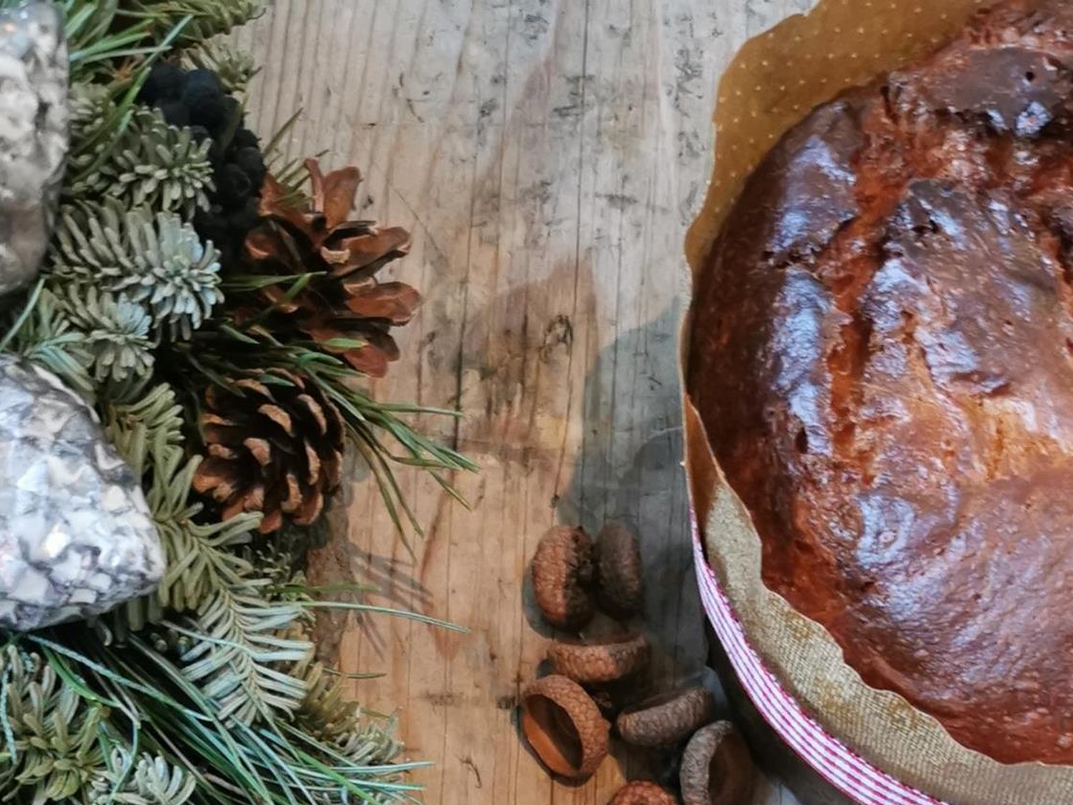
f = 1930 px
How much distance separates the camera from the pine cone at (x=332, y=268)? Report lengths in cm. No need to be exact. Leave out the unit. 46
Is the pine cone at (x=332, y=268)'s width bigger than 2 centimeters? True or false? True
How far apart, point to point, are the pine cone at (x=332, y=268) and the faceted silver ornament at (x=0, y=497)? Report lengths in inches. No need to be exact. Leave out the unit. 5
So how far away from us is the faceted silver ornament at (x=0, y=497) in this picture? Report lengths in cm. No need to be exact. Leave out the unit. 35
